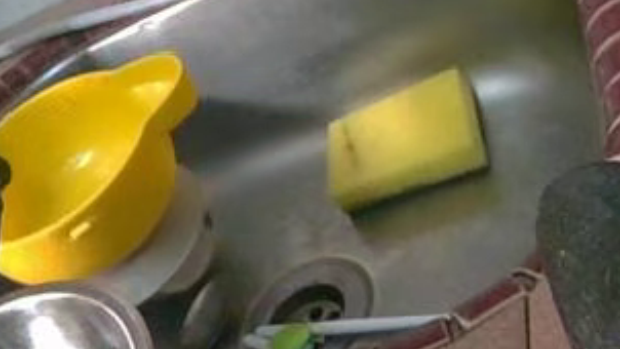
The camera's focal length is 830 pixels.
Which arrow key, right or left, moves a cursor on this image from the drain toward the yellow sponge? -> Right
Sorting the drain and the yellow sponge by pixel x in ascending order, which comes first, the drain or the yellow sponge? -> The drain
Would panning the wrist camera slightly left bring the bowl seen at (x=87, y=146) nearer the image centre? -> Yes
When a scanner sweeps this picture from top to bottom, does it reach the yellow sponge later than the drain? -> No
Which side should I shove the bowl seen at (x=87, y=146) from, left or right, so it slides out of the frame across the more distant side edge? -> Left
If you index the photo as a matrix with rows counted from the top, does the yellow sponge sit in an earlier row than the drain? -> Yes
